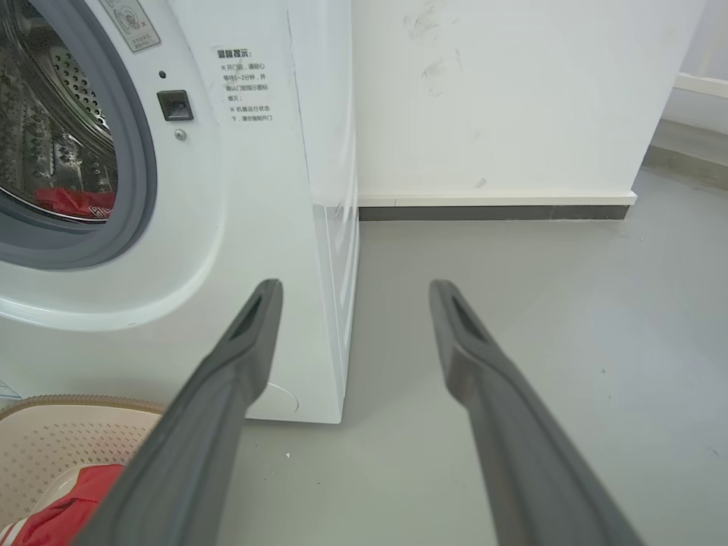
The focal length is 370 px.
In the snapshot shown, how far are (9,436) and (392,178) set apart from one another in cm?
86.1

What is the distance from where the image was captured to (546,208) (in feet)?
3.155

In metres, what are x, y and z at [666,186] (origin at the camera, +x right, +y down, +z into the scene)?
(0.889, -0.253, 1.095)

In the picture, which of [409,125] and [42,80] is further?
[409,125]

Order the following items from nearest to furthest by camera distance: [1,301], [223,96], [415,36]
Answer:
1. [223,96]
2. [1,301]
3. [415,36]

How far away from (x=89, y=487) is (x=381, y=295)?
57.2 cm

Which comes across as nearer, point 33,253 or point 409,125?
point 33,253

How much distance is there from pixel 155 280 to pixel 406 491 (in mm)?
425

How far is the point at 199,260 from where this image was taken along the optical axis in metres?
0.372

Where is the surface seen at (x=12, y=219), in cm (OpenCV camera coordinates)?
(-42.7, -6.5, 42.0)

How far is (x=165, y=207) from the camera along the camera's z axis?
33.9 centimetres

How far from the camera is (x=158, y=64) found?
0.257m

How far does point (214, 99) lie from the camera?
0.253m

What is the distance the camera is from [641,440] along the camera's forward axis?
0.551 meters

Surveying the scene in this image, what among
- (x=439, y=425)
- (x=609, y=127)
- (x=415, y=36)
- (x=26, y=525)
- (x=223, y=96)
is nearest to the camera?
(x=223, y=96)

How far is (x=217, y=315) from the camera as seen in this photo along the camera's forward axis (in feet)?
1.319

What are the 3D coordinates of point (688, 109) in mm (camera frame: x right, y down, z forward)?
(1114, -560, 1261)

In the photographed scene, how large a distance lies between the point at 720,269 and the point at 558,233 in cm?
33.8

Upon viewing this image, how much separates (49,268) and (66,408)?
197 mm

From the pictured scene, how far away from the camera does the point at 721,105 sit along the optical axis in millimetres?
1201

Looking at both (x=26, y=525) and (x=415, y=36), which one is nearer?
(x=26, y=525)

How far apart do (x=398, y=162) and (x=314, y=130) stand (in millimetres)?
648

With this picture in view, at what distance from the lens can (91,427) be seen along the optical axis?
483 millimetres
